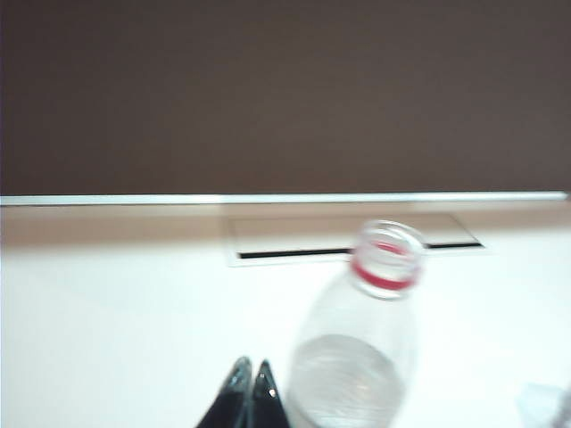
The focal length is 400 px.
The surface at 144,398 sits 13 inches from the camera.
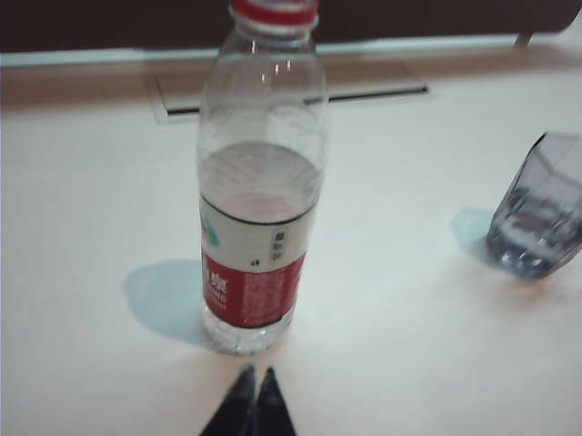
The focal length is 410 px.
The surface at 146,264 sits 13 inches from the camera.
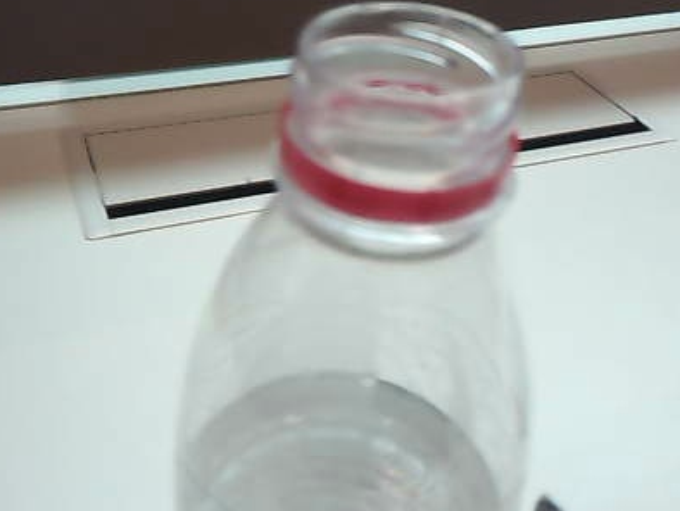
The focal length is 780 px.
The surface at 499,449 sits 13 inches from the camera.
